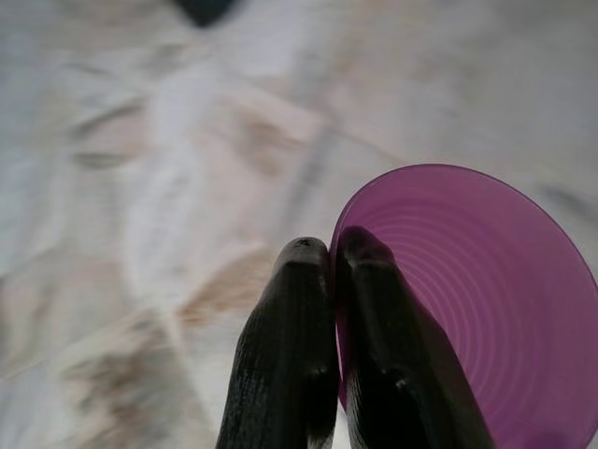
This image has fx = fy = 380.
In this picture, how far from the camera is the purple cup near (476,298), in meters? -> 0.13 meters
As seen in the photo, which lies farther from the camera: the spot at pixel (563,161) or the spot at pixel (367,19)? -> the spot at pixel (367,19)
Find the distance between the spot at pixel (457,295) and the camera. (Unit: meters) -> 0.14 meters
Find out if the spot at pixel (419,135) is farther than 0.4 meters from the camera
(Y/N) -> Y
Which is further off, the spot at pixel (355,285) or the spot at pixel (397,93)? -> the spot at pixel (397,93)
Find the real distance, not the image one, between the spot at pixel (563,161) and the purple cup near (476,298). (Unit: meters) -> 0.86 meters
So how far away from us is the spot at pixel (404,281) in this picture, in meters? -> 0.07 meters
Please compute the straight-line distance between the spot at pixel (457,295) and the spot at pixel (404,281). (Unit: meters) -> 0.08 meters
